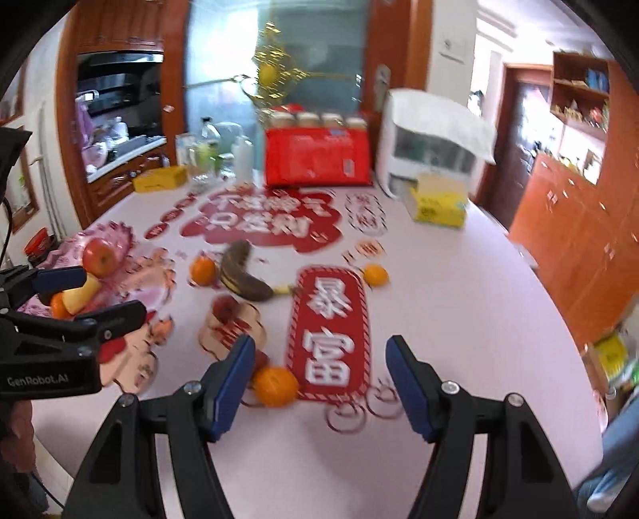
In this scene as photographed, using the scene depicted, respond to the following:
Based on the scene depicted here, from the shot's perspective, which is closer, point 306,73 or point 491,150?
point 491,150

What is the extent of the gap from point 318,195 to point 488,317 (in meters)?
0.464

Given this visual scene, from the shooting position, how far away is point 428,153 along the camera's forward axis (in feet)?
1.664

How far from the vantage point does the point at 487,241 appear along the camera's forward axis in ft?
1.599

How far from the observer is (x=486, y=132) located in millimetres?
439

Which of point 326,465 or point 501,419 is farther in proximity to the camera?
point 326,465

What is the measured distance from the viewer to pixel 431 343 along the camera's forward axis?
0.276 m

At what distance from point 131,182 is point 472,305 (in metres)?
1.960

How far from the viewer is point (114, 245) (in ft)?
1.049

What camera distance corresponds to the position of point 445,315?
1.023 ft

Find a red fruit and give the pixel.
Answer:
(260, 359)

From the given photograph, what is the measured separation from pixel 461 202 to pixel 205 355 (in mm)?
581

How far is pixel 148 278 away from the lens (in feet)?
1.069

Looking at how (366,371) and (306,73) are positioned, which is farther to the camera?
(306,73)

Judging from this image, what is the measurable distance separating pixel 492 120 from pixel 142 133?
3609 millimetres

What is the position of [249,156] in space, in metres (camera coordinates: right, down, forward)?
(-0.205, -0.344, 0.627)

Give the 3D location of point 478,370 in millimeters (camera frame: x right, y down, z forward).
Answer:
(198, 120, 244)

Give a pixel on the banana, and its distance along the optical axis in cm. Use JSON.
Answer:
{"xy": [243, 279], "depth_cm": 30.2}

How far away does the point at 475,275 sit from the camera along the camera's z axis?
387 millimetres
